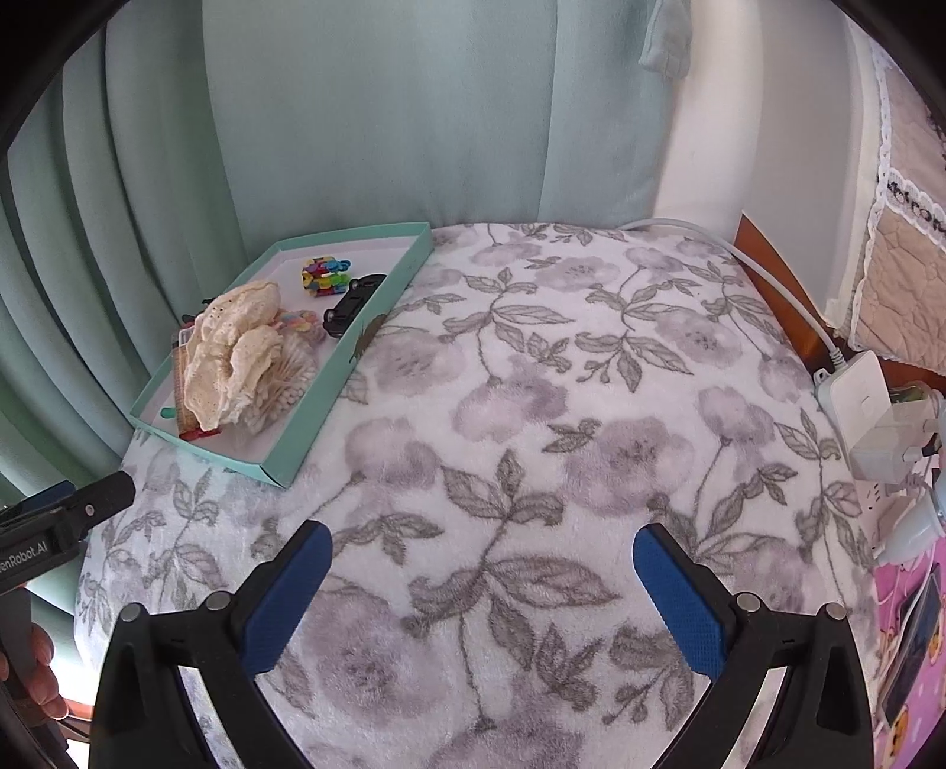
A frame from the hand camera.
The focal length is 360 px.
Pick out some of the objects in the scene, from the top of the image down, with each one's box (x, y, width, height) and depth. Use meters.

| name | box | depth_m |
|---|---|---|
| teal box | [129, 223, 304, 265] | 0.184 |
| colorful plastic toy | [302, 257, 49, 39] | 0.308 |
| black toy car | [323, 274, 63, 64] | 0.253 |

